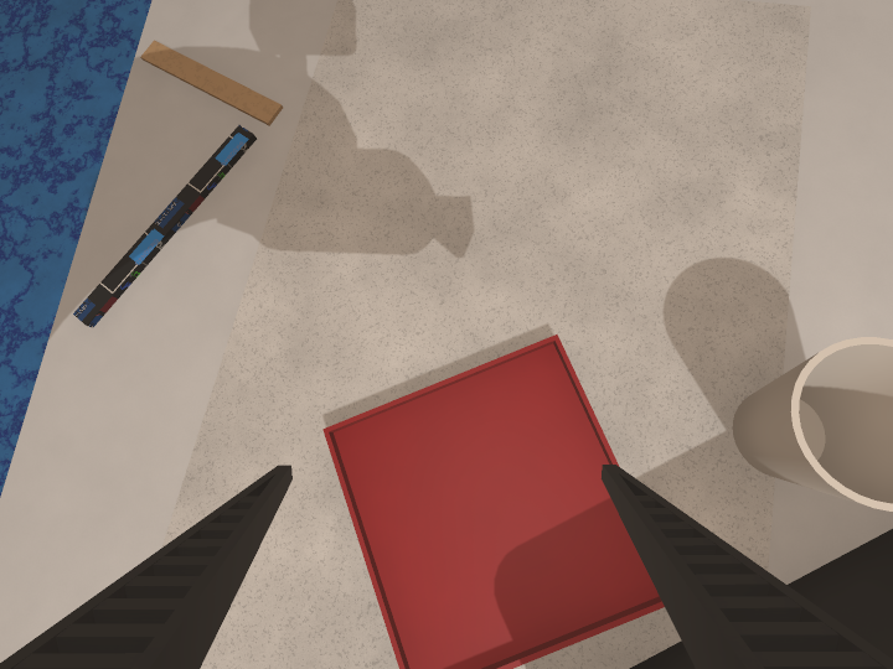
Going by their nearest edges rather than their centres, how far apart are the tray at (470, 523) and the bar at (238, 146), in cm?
17.0
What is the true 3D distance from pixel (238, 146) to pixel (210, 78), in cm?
6.6
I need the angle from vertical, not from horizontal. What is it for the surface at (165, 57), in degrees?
90
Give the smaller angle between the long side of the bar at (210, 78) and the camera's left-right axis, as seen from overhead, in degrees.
32
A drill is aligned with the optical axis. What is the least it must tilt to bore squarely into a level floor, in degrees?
15
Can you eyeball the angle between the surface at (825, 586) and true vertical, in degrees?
0
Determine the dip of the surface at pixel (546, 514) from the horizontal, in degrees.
0
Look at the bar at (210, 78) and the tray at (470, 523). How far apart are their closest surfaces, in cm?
21.6
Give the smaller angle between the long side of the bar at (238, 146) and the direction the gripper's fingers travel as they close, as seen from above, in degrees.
53
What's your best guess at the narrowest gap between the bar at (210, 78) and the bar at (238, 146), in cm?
1.1
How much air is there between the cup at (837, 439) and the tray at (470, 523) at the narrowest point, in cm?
6.3
